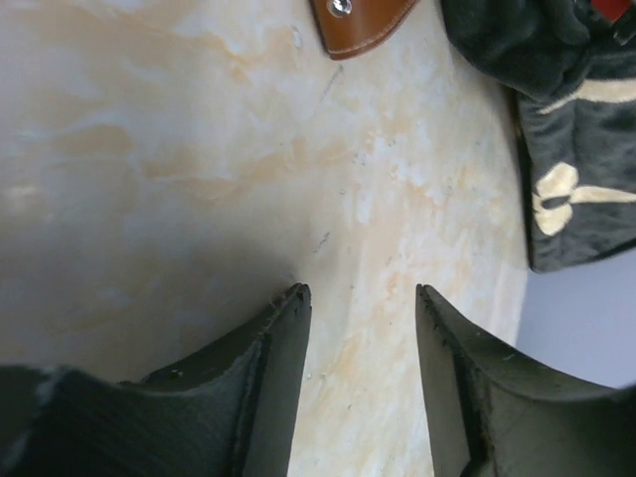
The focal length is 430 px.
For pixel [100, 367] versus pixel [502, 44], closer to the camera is pixel [100, 367].
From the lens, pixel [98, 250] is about 9.3 cm away.
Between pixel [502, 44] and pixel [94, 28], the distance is 20.6 cm.
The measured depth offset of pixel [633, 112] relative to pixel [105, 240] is 20.2 cm.
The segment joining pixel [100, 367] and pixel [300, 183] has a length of 7.8 cm.
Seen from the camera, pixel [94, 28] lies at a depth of 8.5 cm.
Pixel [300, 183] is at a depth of 14.4 cm.
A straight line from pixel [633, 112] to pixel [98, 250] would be 35.9 cm long.
